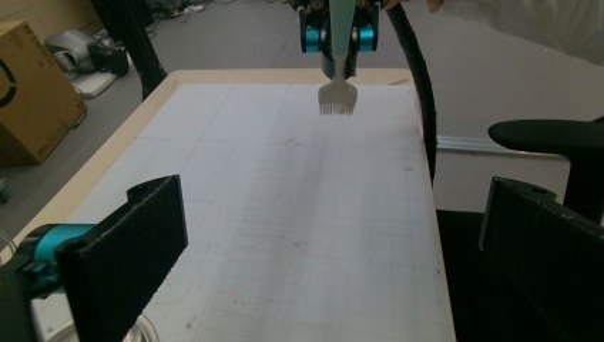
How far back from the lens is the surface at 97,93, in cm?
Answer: 201 cm
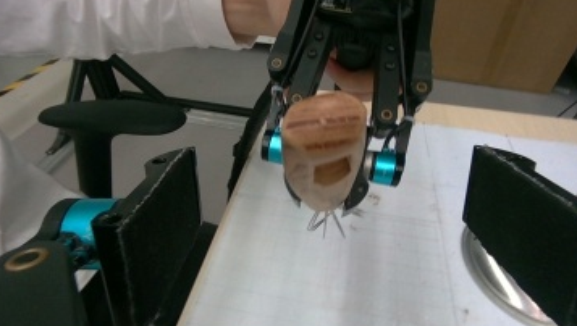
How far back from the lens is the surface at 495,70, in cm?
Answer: 186 cm
